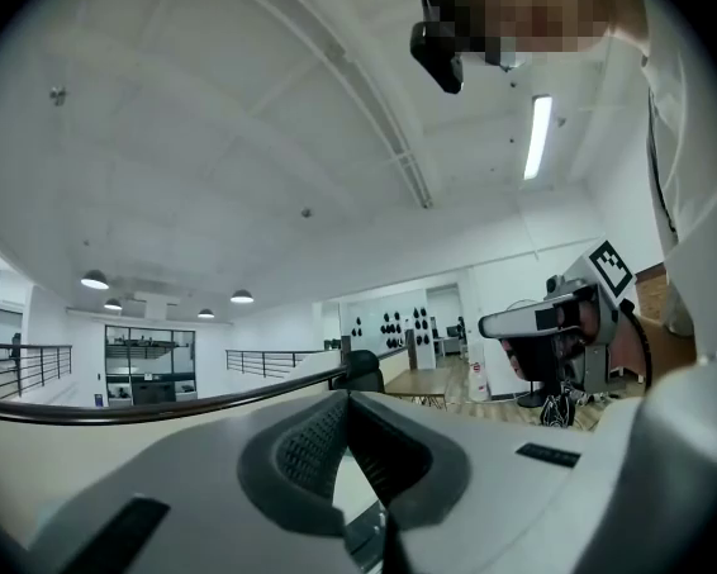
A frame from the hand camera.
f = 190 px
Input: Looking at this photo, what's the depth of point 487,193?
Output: Estimated at 290.6 cm.
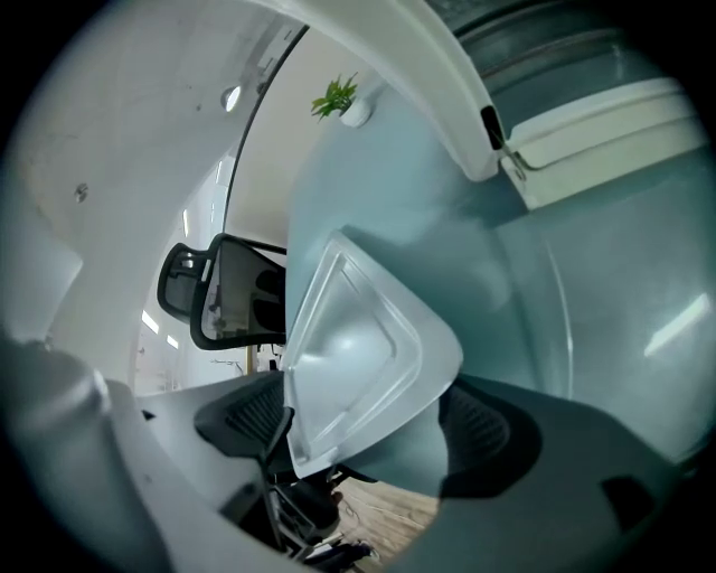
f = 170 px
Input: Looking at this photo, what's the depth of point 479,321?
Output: Estimated at 8.9 cm.
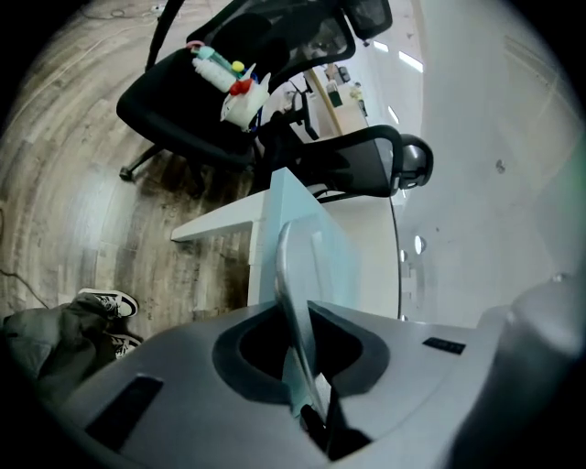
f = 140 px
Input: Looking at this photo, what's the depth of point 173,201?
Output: Estimated at 64.3 cm.
